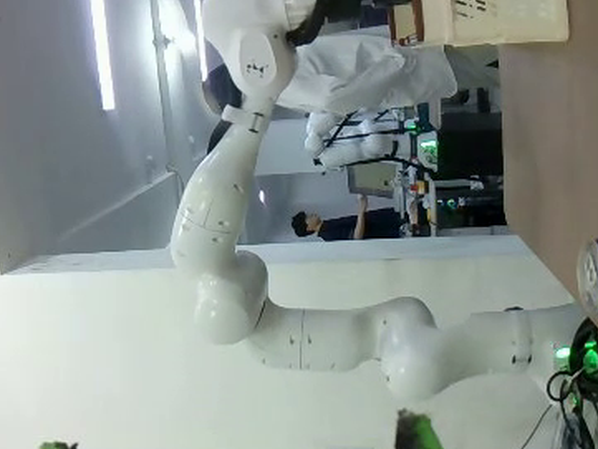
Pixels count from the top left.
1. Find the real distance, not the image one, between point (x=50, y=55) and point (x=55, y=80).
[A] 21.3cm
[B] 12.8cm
[B] 12.8cm
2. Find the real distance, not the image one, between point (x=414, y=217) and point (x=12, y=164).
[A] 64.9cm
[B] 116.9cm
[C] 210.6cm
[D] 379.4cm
[C] 210.6cm
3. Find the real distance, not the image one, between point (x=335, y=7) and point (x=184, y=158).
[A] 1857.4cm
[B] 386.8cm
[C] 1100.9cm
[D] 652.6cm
[B] 386.8cm
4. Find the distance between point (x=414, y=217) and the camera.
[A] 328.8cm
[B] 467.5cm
[A] 328.8cm
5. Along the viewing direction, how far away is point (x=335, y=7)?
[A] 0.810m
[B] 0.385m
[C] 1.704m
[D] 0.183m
[A] 0.810m
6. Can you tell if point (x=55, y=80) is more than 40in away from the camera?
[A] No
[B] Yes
[B] Yes
